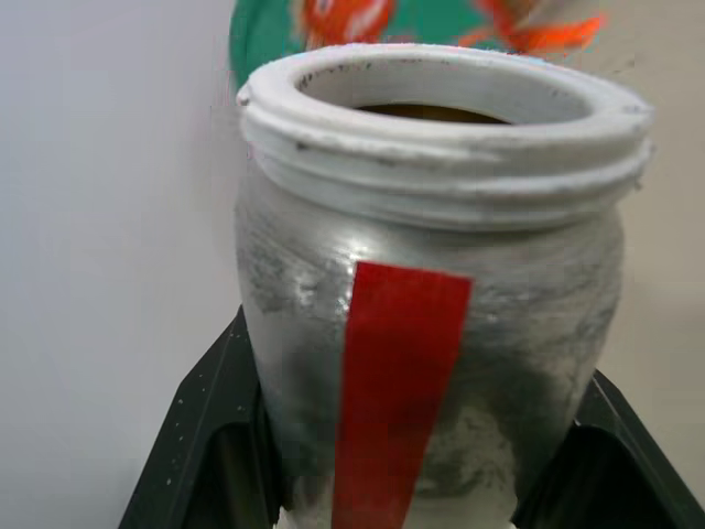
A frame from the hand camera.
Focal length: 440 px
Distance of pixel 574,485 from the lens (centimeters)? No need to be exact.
6 centimeters.
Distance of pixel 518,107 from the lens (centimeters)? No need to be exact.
7 centimeters.
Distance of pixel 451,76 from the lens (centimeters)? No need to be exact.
7 centimeters.
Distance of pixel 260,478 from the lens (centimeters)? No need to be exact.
6 centimeters.
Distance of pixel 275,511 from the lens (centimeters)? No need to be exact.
7 centimeters.
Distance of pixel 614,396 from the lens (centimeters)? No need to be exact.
7 centimeters.
